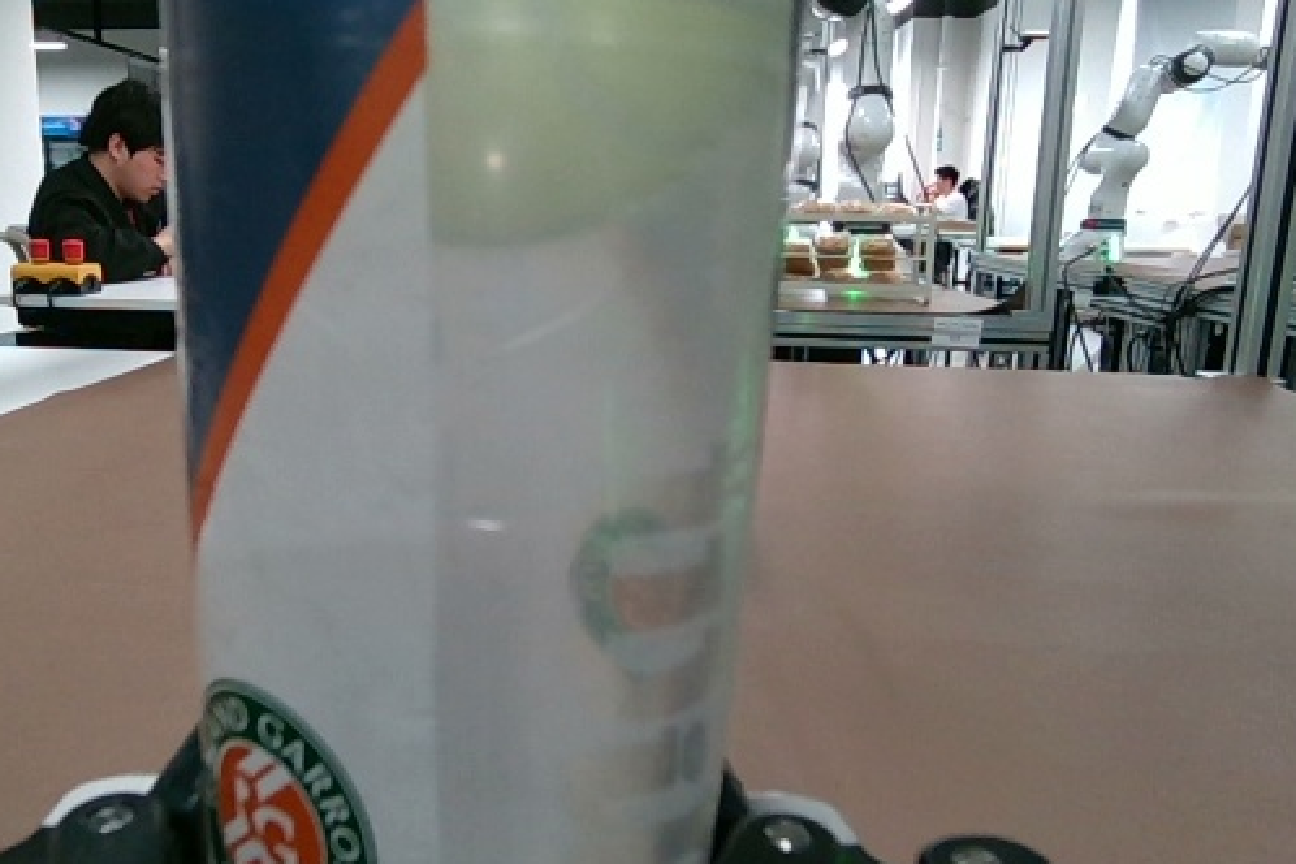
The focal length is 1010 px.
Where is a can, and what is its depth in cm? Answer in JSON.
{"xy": [480, 428], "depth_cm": 8.4}
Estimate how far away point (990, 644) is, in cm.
42.3
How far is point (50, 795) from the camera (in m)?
0.308
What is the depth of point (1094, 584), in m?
0.492
